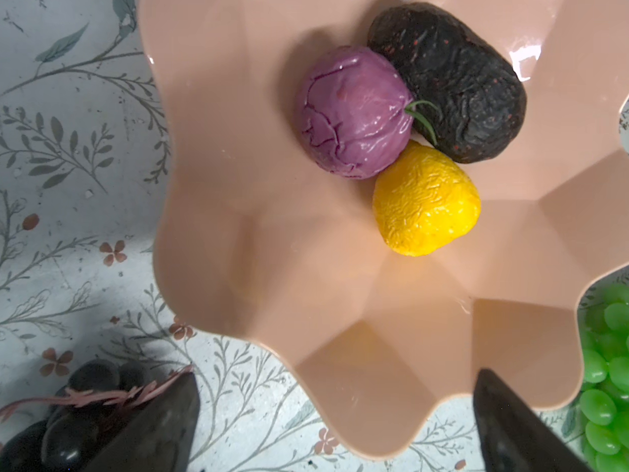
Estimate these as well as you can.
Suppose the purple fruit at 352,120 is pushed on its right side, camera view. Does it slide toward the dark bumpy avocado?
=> no
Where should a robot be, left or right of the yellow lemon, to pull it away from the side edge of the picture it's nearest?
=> left
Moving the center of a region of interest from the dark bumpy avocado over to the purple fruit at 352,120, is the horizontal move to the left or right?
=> left
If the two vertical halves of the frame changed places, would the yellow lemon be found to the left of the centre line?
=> yes
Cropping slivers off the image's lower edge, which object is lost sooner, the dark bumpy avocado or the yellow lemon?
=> the yellow lemon
